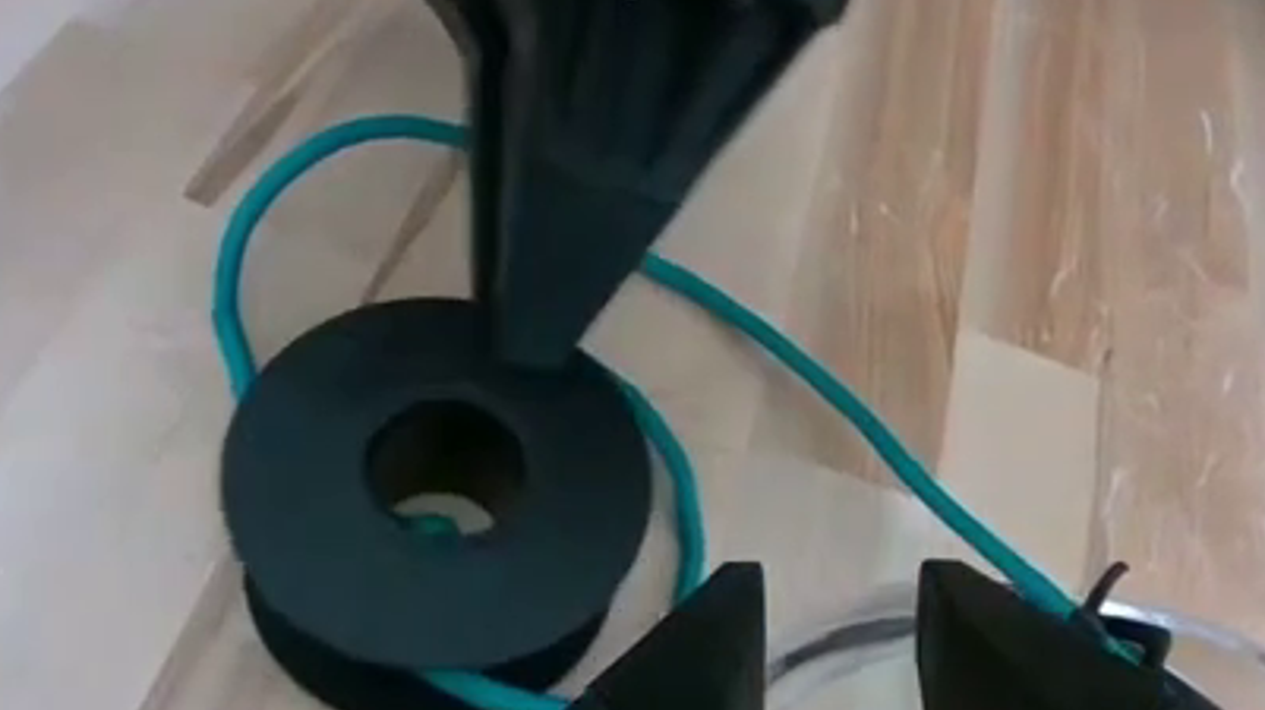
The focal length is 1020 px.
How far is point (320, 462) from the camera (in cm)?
16.0
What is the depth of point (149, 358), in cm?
19.5
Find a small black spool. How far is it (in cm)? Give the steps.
Location: (383, 421)
Edge pixels: (232, 427), (611, 600)
Apparent span = √((611 - 232)² + (600 - 427)²) = 417 px
Physical span ≈ 6.6 cm
Distance from the camera = focal length × physical span / apparent span = 1020 × 6.6 / 417 = 16.1 cm
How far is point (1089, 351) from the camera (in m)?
0.264
